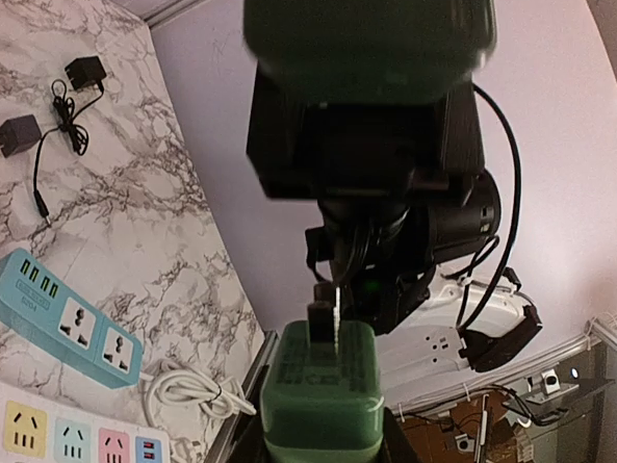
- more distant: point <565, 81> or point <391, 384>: Point <565, 81>
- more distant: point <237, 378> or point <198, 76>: Point <198, 76>
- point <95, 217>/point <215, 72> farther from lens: Point <215, 72>
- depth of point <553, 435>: 2452mm
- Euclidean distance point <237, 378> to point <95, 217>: 328mm
